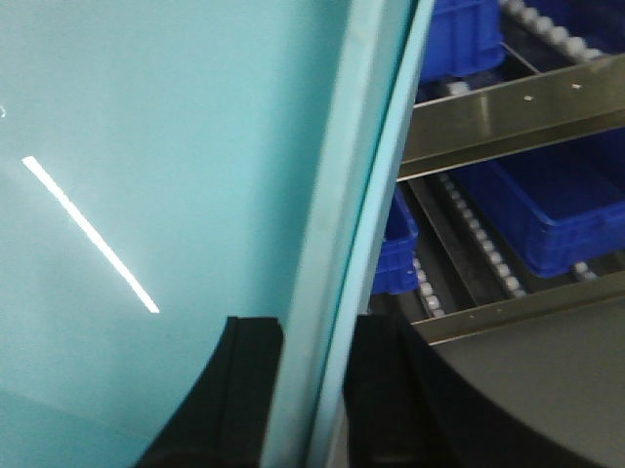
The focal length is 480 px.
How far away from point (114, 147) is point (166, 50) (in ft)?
0.145

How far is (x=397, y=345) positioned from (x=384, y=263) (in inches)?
32.32

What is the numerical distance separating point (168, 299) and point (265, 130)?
7.9 centimetres

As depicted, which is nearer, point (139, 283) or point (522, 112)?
point (139, 283)

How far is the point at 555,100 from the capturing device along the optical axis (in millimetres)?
550

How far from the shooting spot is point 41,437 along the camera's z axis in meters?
0.206

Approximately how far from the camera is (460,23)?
561 mm

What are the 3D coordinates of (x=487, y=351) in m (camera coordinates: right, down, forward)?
(0.412, 0.312, 1.133)

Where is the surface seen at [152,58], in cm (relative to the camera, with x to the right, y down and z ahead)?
(-6.1, -6.2, 18.8)

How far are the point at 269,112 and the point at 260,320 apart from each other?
100 mm

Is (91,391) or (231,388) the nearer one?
(231,388)

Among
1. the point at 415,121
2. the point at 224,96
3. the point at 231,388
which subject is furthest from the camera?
the point at 415,121

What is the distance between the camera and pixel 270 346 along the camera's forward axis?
0.320 ft

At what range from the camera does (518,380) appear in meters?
1.096

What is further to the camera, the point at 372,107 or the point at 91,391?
the point at 91,391

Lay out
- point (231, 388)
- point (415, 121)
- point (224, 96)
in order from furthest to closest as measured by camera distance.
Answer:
point (415, 121) → point (224, 96) → point (231, 388)

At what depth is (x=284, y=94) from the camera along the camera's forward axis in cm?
18.3

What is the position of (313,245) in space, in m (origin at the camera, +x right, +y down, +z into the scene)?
(0.001, 0.006, 0.107)

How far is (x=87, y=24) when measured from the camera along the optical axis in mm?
190

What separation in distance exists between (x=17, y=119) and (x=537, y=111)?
528mm

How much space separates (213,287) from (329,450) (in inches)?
3.97

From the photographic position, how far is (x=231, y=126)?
18.7 centimetres

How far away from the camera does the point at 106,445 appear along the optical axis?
20.3 centimetres
